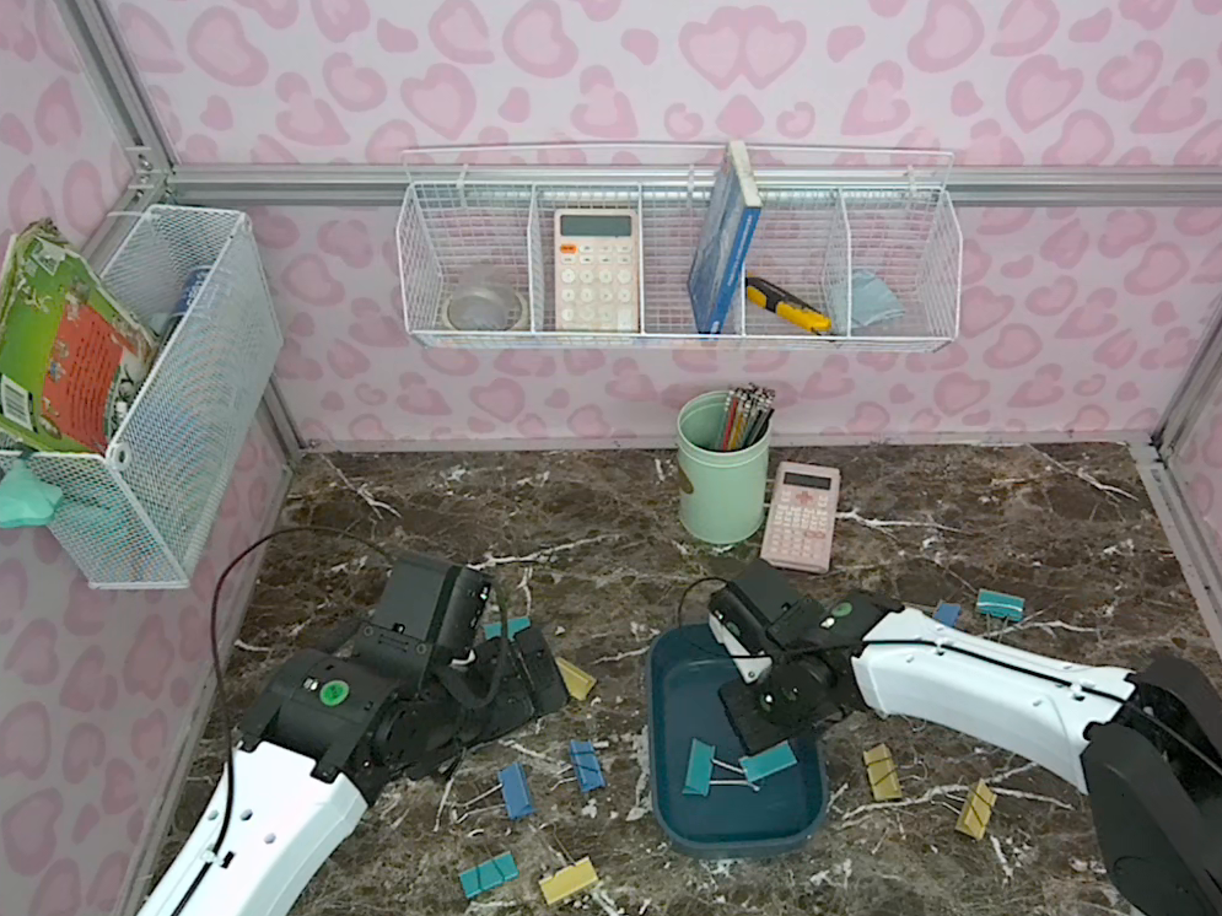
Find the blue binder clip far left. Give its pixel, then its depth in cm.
(515, 780), 92.4 cm
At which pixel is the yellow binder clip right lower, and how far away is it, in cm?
(976, 812), 89.1 cm
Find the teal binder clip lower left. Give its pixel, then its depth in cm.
(502, 869), 86.9 cm
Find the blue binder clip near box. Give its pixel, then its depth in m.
(583, 755), 0.939 m
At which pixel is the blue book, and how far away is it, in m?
(717, 267), 0.910 m
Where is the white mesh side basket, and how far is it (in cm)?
(135, 511), 74.0 cm
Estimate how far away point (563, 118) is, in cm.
93.9
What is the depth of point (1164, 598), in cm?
107.1
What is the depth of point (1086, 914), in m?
0.850
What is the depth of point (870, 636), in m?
0.646
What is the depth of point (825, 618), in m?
0.683
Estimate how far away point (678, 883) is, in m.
0.865
